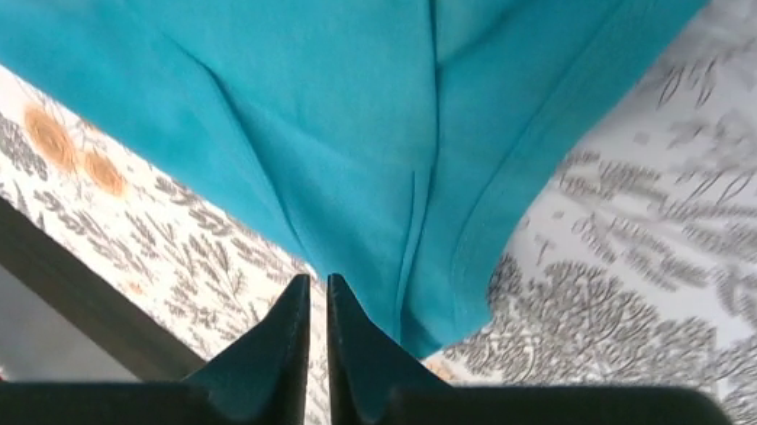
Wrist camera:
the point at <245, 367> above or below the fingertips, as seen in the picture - below
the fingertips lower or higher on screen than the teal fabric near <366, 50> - lower
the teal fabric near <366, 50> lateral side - right
